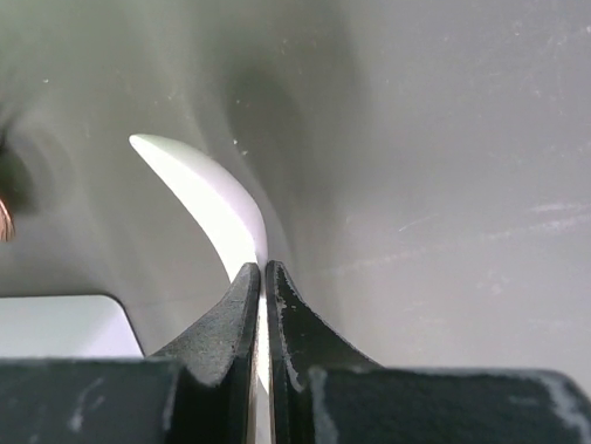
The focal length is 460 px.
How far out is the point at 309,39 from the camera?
5.69 inches

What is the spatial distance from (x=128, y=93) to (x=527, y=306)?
0.168 m

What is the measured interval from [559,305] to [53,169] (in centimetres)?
20.7

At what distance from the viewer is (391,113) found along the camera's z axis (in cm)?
15.1

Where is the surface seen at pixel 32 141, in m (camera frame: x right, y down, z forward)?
(-0.109, -0.034, 0.184)

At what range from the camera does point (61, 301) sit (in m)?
0.218

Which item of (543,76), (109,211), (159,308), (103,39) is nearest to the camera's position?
(543,76)

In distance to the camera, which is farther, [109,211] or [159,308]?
[159,308]

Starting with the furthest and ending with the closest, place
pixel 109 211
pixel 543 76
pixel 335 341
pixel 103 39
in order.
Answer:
pixel 109 211 → pixel 103 39 → pixel 543 76 → pixel 335 341

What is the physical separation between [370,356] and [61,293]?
0.499 ft

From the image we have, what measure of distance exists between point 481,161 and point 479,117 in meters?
0.015

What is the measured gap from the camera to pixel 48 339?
0.632 ft

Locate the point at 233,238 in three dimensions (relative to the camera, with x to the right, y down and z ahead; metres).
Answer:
(-0.020, 0.005, 0.145)

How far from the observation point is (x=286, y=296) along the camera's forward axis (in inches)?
4.35

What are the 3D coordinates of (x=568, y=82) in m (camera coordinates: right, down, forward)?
(0.080, -0.041, 0.136)

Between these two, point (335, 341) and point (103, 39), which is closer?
point (335, 341)

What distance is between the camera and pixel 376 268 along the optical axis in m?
0.180

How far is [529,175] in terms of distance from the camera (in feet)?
0.497

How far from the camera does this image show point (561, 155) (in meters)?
0.146

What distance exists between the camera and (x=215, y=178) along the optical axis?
0.140m

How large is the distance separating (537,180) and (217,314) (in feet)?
0.376

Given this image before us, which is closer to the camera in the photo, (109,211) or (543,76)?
(543,76)

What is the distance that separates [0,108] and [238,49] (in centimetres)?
10.6
